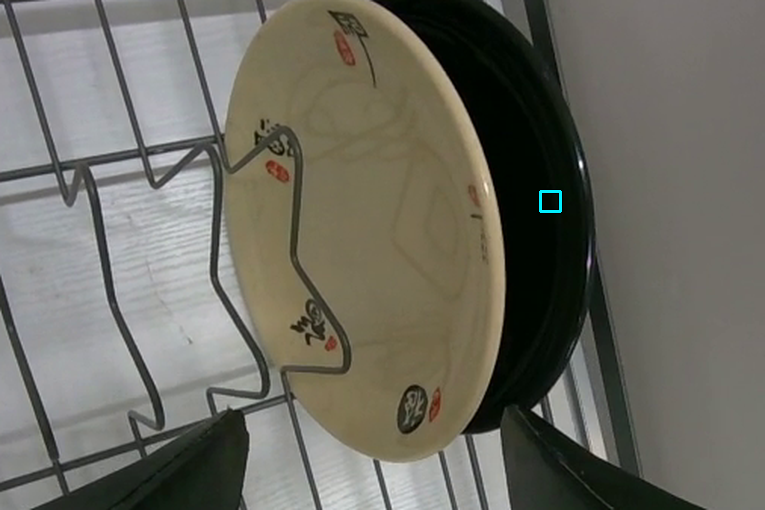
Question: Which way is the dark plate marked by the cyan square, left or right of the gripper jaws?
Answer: right

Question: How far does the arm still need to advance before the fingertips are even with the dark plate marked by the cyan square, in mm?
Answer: 49 millimeters

